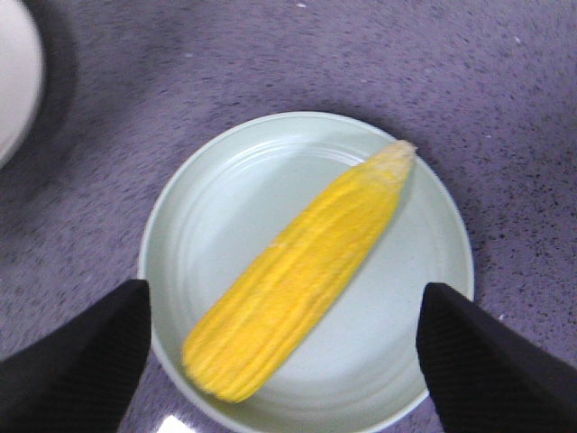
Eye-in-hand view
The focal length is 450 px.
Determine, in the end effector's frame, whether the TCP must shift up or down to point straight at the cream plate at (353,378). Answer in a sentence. For pointing at the cream plate at (353,378), the required vertical shift in the end effector's frame is down.
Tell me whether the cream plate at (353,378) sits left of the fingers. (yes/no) no
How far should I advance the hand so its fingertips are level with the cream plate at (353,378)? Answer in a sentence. In the pointing direction, the distance still to close between the jaws and the cream plate at (353,378) is 0.093 m.
